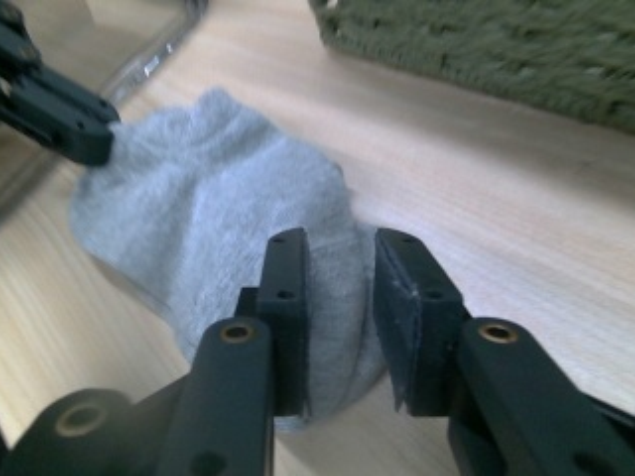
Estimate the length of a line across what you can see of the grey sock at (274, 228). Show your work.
True size ≈ 7.8 cm
Edges: (171, 325), (340, 168)
Size in the image = √((340 - 171)² + (325 - 168)²) = 231 px
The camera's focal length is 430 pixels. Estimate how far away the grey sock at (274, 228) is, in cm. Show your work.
Distance from the camera = focal length × true size / size in the image = 430 × 7.8 / 231 = 14.5 cm
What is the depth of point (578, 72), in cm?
12.2
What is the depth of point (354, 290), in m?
0.108
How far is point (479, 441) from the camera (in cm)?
6.3
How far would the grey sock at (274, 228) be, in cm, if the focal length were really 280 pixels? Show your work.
Distance from the camera = focal length × true size / size in the image = 280 × 7.8 / 231 = 9.5 cm
